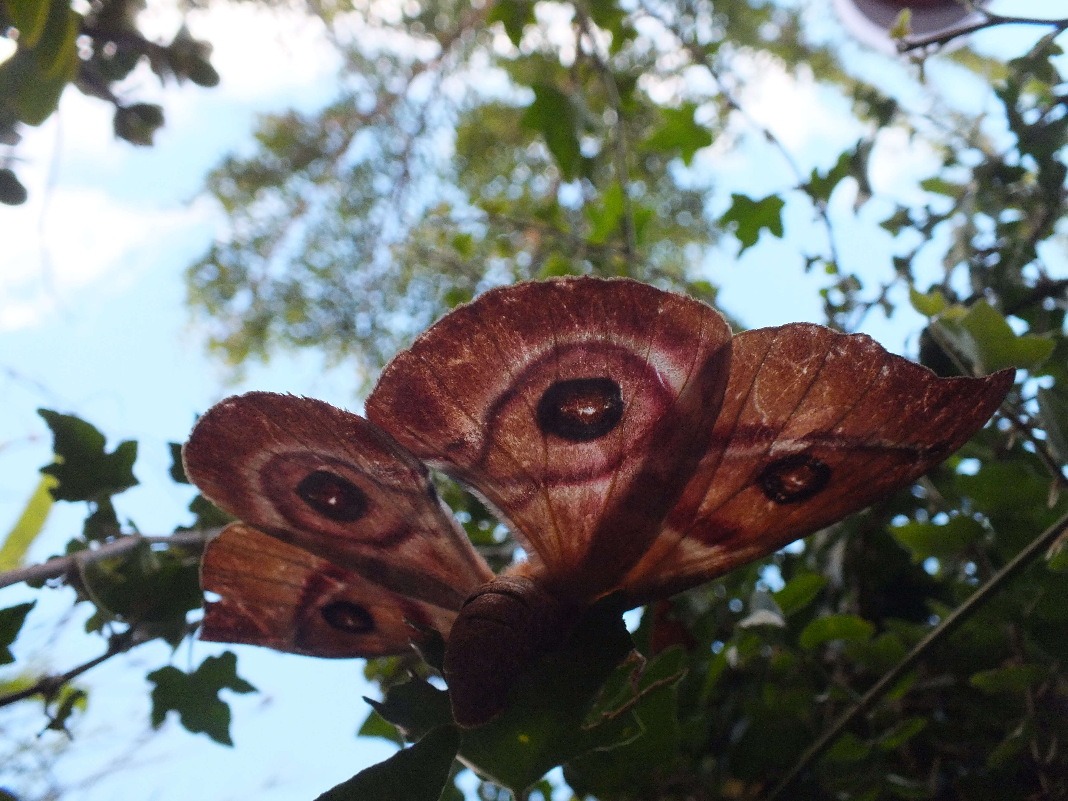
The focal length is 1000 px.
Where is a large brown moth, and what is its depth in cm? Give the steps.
Location: (562, 470)
Opposite edges: (203, 560), (1010, 374)
Size in the image = sqrt((1010 - 203)**2 + (560 - 374)**2) = 828 px
True size ~ 11.7 cm
Depth = focal length * true size / size in the image = 1000 * 11.7 / 828 = 14.1 cm
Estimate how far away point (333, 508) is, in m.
0.151
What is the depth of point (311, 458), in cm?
14.7
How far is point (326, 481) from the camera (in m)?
0.150
